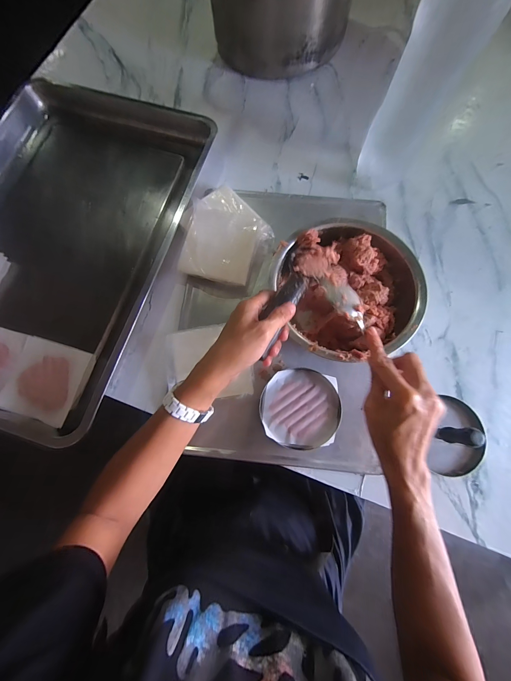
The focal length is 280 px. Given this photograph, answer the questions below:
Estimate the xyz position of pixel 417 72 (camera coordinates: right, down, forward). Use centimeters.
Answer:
(19.9, -32.9, 34.3)

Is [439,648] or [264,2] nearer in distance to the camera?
[439,648]

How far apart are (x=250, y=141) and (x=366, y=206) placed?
0.848 ft

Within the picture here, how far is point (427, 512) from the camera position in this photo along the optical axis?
284mm

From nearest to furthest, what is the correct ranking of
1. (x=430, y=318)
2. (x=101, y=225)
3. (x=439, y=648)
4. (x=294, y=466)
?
1. (x=439, y=648)
2. (x=294, y=466)
3. (x=430, y=318)
4. (x=101, y=225)

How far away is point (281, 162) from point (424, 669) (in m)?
0.718

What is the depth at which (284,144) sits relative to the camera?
0.541 metres

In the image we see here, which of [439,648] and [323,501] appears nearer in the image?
[439,648]

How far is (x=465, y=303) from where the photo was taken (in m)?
0.464

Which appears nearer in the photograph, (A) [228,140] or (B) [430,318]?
(B) [430,318]

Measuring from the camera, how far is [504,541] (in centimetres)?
37.5

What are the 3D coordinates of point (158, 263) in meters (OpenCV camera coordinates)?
(-0.153, -0.121, 0.439)

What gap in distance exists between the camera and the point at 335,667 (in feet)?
0.656

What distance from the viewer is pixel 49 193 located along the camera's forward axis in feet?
1.699

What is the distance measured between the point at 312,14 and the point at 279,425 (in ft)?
2.294

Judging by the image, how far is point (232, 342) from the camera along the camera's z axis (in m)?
0.278

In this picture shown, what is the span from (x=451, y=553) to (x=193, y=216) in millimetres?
1361

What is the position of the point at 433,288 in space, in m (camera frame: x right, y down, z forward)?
(0.296, -0.086, 0.464)

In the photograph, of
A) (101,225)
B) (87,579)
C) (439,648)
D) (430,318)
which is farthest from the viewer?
(101,225)

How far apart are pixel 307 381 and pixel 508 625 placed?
125.5 centimetres

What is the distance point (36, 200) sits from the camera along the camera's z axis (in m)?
0.507

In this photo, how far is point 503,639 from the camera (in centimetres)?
91.3

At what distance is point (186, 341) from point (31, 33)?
5.952 feet
